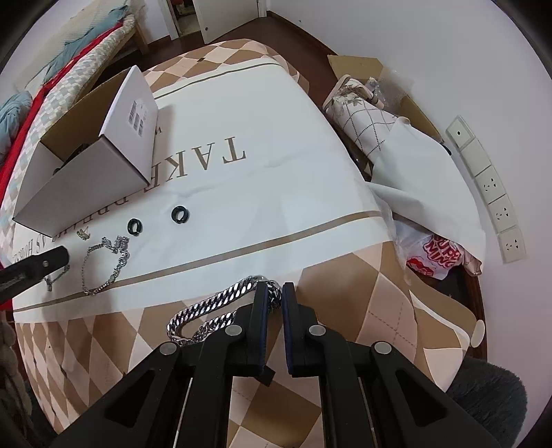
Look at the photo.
Prompt: Report the depth value at the spot at (242, 120). (Unit: inches) Number only.
Response: 7.0

Prompt: How far away from the viewer does the spot at (285, 155) sit, in inches? Number only.
Response: 6.4

Prompt: What's the camera depth reading for the spot at (437, 138), in inches? Number only.
Response: 18.7

Prompt: What is the Euclidean distance between the spot at (158, 101) and the spot at (449, 221), in inches? Number only.
Response: 23.8

